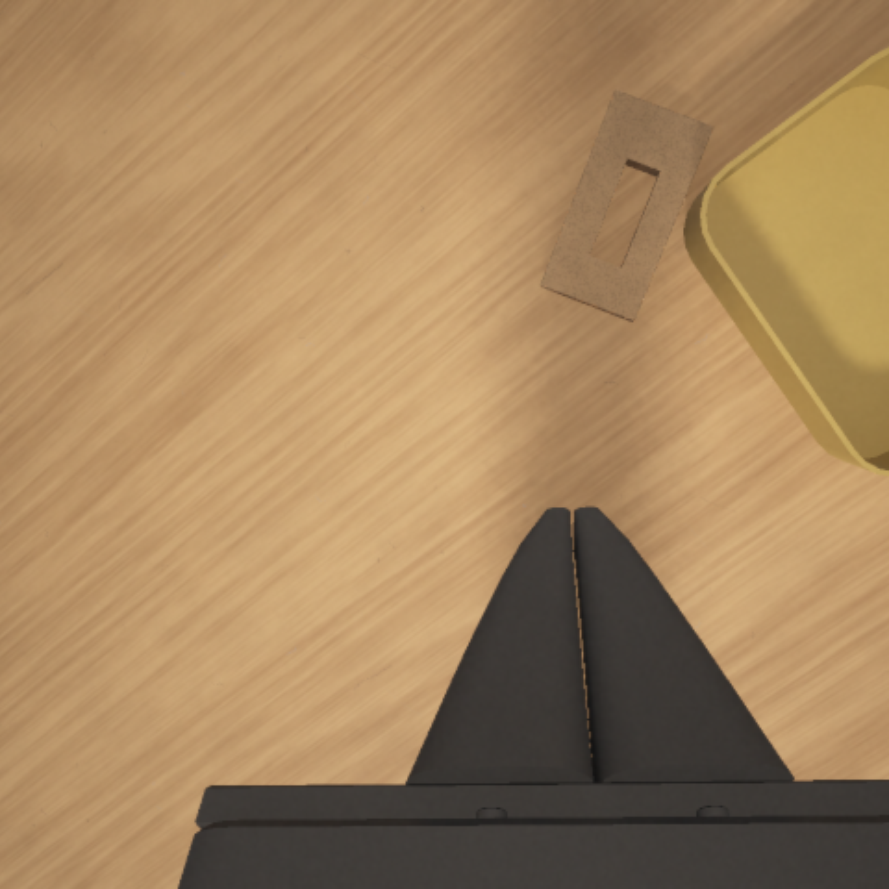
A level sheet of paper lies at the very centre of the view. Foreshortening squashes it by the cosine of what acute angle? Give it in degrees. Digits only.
13
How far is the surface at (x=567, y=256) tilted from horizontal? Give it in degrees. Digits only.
0
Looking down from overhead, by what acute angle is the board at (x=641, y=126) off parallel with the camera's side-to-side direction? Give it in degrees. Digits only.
70
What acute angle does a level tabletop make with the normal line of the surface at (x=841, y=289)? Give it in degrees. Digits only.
90
